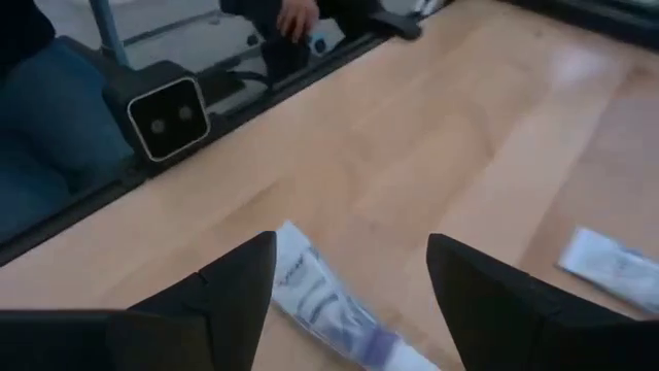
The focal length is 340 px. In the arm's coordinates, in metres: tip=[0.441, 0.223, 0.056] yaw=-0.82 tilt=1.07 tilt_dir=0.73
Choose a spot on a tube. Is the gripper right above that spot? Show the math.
Tube: at (319, 299)
Spot straight below the gripper: (345, 302)
Offset right in the image ~ -0.011 m
Offset up in the image ~ 0.001 m
Image right, in the arm's axes = (cos(yaw), sin(yaw)) = (cos(-0.82), sin(-0.82)) = (0.682, -0.731)
Image up, in the arm's axes = (-sin(yaw), cos(yaw)) = (0.731, 0.682)
Move = offset right * image right + offset up * image up = -0.011 * (0.682, -0.731) + 0.001 * (0.731, 0.682) = (-0.007, 0.009) m
New position = tip + move = (0.441, 0.223) + (-0.007, 0.009) = (0.434, 0.232) m
Distance to move = sqrt((-0.007)**2 + 0.009**2) = 0.011 m
Lined up (within 0.02 m)? 0.011 < 0.02, so yes
